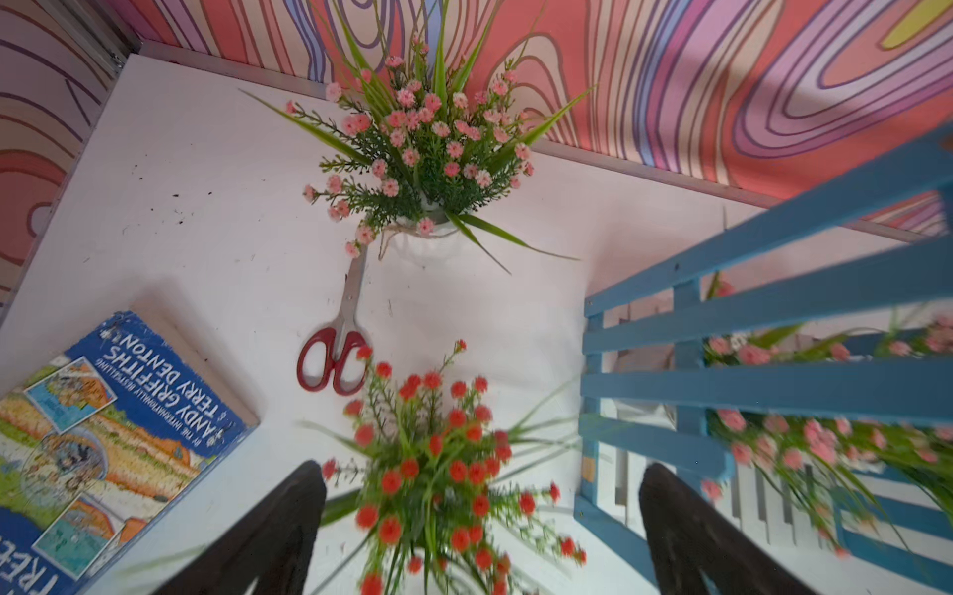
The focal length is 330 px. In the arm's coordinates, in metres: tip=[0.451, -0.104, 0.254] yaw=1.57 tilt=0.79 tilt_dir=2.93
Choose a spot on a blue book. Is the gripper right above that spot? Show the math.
Blue book: at (124, 420)
Going straight down, the gripper lands at: (442, 444)
Gap right in the picture ≈ -0.229 m
Gap up in the picture ≈ 0.007 m
Picture right, in the arm's axes = (cos(yaw), sin(yaw)) = (cos(1.57), sin(1.57)) = (0.001, 1.000)
Picture up, in the arm's axes = (-sin(yaw), cos(yaw)) = (-1.000, 0.001)
Move = gap right × picture right + gap up × picture up = -0.229 × (0.001, 1.000) + 0.007 × (-1.000, 0.001) = (-0.007, -0.229) m
New position = tip + move = (0.451, -0.104) + (-0.007, -0.229) = (0.444, -0.333) m
Length of the move = √((-0.007)² + (-0.229)²) = 0.229 m
Lined up (within 0.02 m)? 0.229 ≥ 0.02, so no
